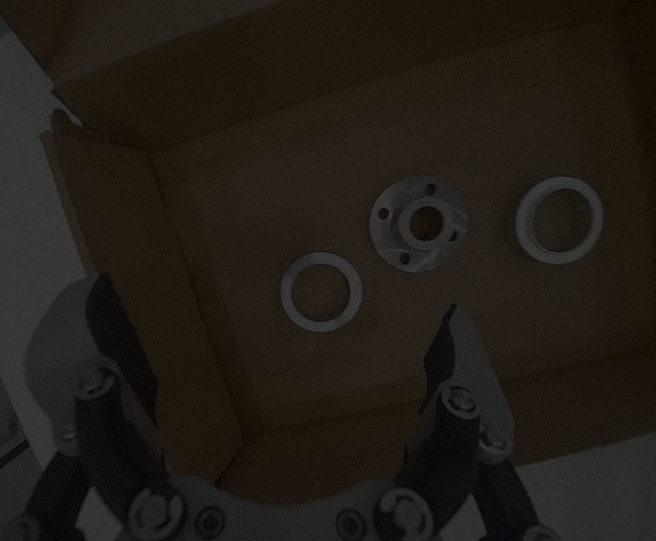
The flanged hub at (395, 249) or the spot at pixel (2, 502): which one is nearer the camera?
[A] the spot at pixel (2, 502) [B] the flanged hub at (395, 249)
[B] the flanged hub at (395, 249)
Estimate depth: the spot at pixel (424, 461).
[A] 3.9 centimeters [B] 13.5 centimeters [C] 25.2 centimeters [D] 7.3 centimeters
[D] 7.3 centimeters
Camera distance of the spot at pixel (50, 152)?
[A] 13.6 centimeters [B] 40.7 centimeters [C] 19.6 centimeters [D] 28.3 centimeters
[A] 13.6 centimeters
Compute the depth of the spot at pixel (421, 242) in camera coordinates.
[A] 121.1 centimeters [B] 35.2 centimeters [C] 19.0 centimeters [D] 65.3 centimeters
[C] 19.0 centimeters
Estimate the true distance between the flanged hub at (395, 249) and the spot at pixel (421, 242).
1.8 centimeters.
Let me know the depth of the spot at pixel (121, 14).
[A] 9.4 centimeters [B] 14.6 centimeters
[B] 14.6 centimeters
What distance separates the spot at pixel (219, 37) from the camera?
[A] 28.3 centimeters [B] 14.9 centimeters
[B] 14.9 centimeters
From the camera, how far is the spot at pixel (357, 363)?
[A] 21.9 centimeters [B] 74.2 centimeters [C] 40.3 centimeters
[A] 21.9 centimeters
